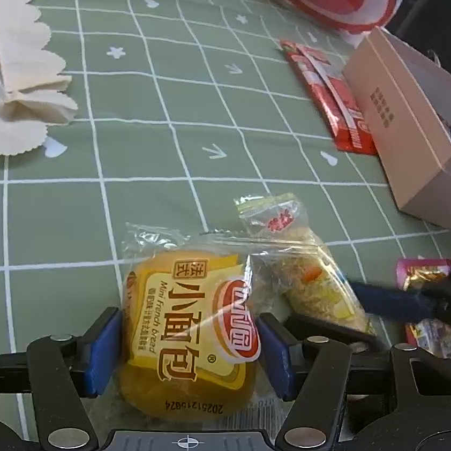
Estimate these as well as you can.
**Question:** Is the yellow plastic-wrapped bun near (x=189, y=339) less than 21 mm wide from edge to edge? Return a boolean.
**Answer:** False

**Question:** Seen from the wrist camera, is moving the cardboard box near (x=400, y=90) toward the green checked cloth near (x=195, y=114) a move to the right or to the left?
**Answer:** left

**Question:** Across the image, toward the yellow plastic-wrapped bun, which way does the cardboard box near (x=400, y=90) need to go? Left or right?
**Answer:** left

**Question:** If the green checked cloth near (x=195, y=114) stays put, does the yellow plastic-wrapped bun need a nudge closer to the camera or farther from the camera to meet it?
**Answer:** farther

**Question:** To be at the yellow plastic-wrapped bun, must the cardboard box near (x=400, y=90) go farther from the camera or closer to it?
**Answer:** closer

**Question:** With respect to the picture, does the cardboard box near (x=400, y=90) head down or up to reach the yellow plastic-wrapped bun?
**Answer:** down

